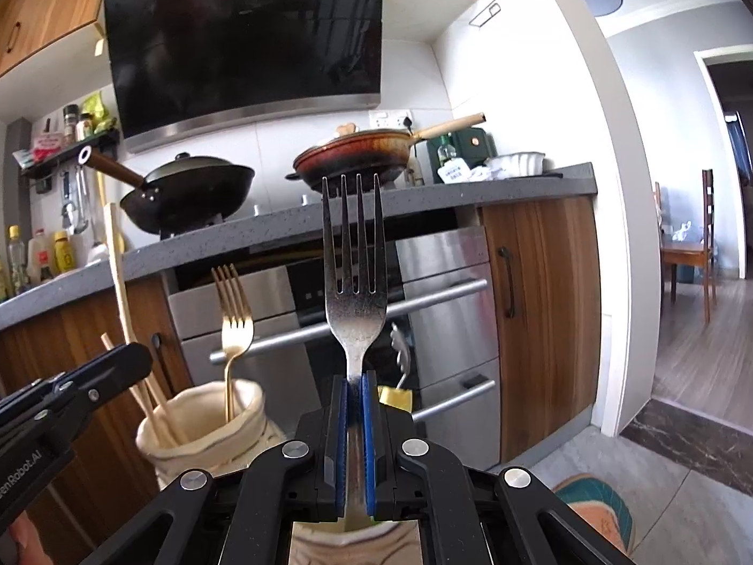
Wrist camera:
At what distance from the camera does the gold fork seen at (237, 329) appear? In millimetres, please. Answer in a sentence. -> From the viewpoint of this photo, the gold fork seen at (237, 329) is 206 millimetres away.
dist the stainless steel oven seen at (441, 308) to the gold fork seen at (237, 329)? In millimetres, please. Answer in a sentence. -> Between the stainless steel oven seen at (441, 308) and the gold fork seen at (237, 329), the distance is 460 millimetres.
